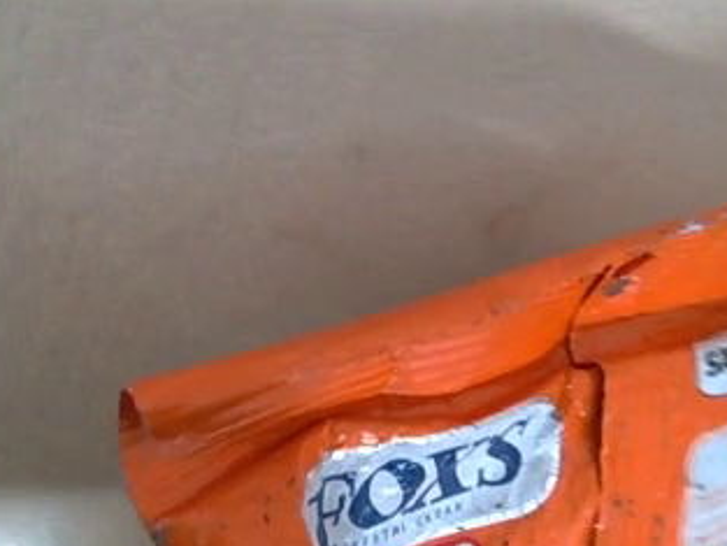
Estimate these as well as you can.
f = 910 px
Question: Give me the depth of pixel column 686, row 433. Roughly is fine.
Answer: 11 centimetres.

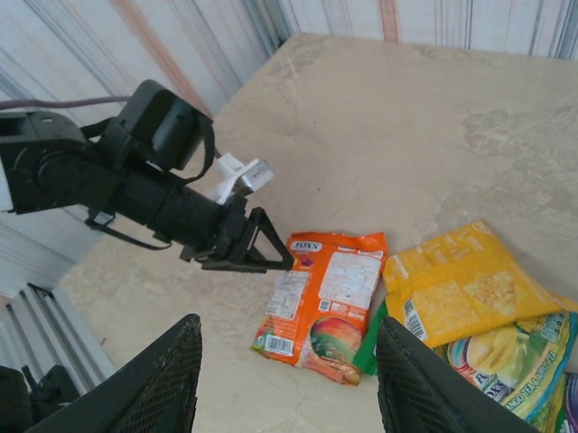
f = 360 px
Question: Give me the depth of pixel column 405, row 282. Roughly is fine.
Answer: 36 centimetres.

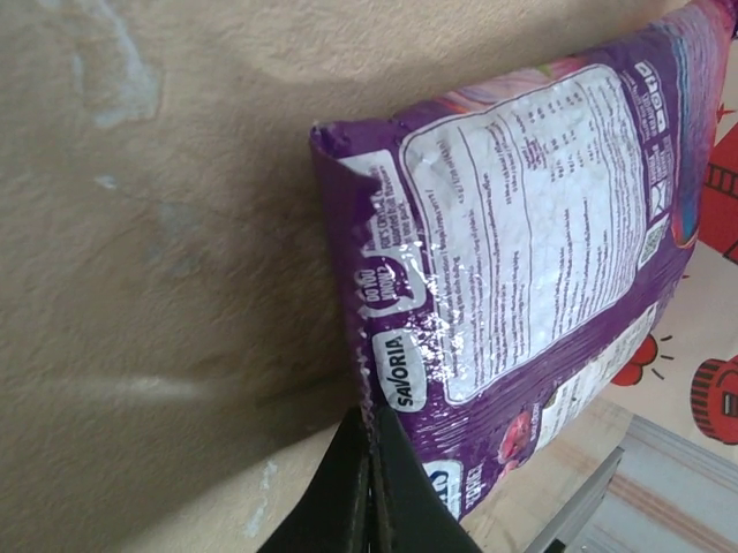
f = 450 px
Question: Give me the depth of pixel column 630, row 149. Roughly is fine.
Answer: 10 centimetres.

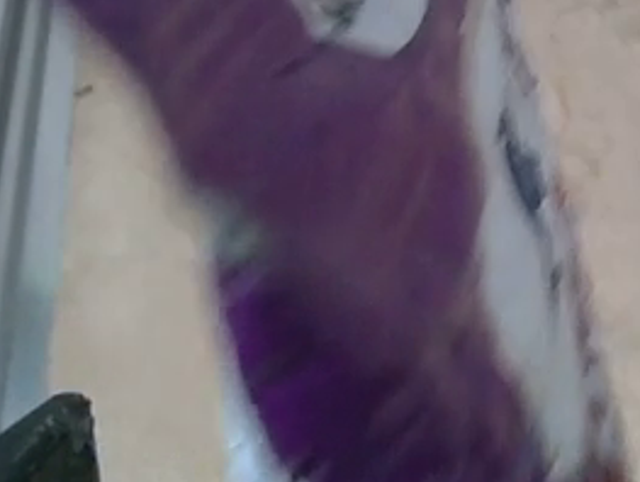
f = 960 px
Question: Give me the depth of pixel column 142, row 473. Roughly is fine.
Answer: 37 centimetres.

